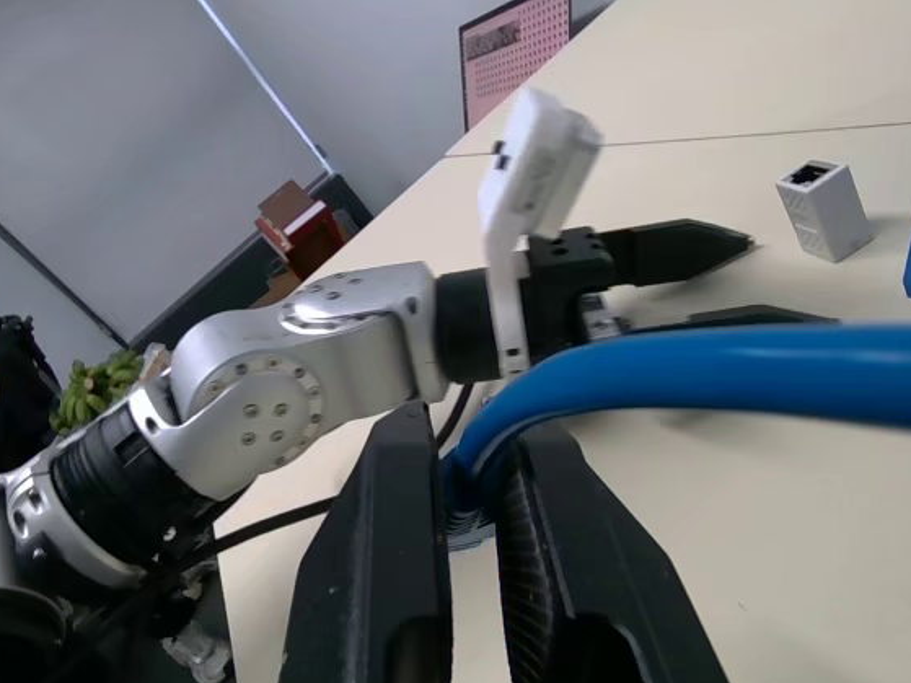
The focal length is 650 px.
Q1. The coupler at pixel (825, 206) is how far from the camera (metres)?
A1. Approximately 0.24 metres.

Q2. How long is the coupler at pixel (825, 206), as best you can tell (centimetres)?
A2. Approximately 4 centimetres.

